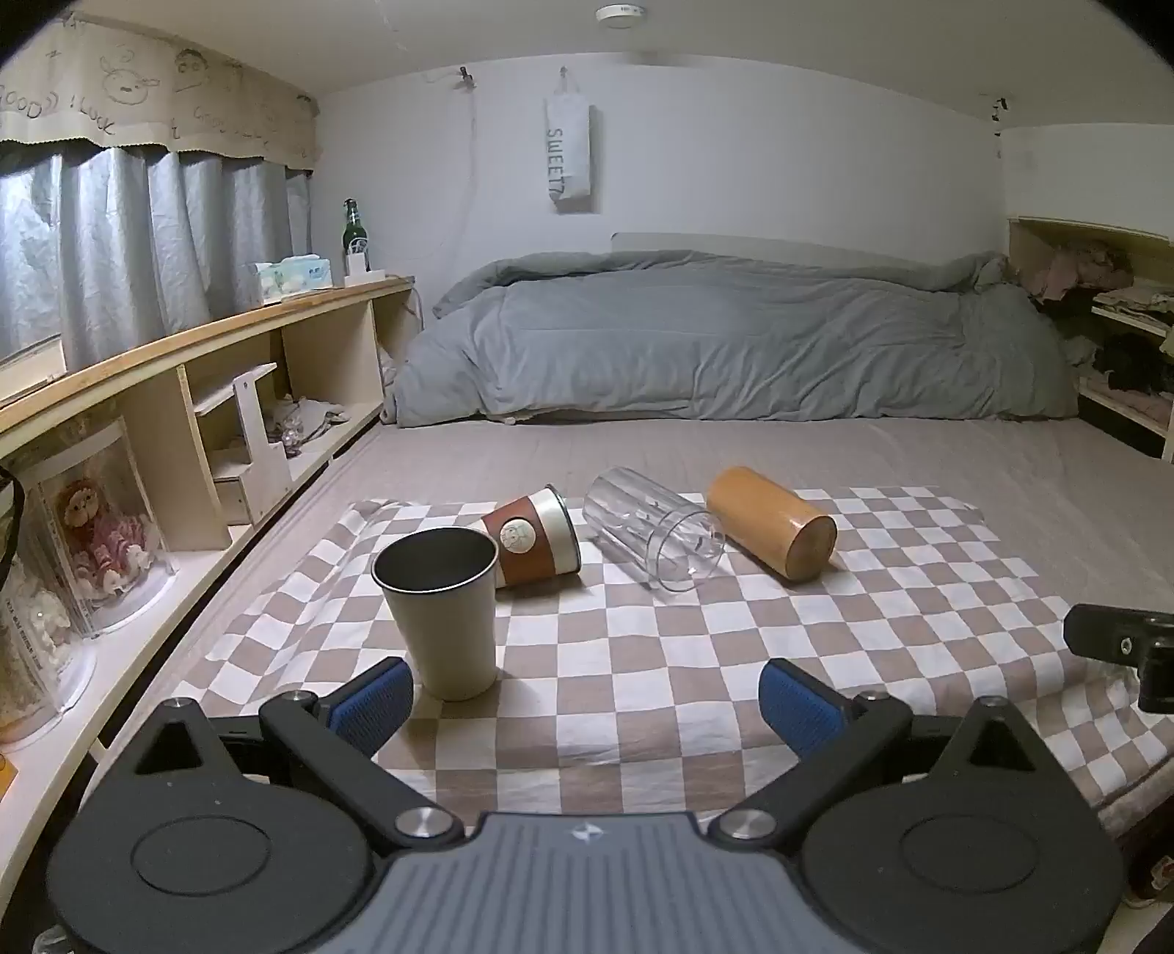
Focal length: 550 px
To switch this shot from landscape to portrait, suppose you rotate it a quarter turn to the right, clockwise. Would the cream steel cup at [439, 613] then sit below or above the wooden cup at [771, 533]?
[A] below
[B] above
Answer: [B] above
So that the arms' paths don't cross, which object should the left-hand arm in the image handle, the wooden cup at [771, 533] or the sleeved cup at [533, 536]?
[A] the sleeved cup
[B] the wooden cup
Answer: [A] the sleeved cup
